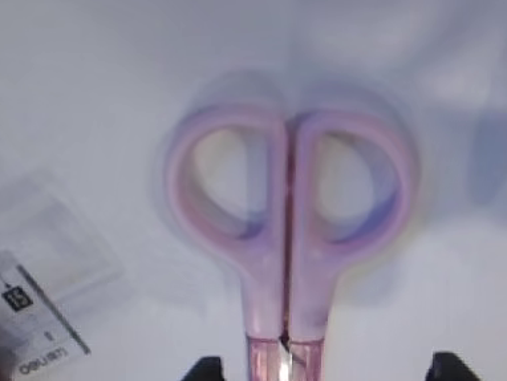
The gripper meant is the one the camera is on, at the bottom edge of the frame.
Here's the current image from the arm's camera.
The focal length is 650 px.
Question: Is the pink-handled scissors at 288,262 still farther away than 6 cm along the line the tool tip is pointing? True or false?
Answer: False.

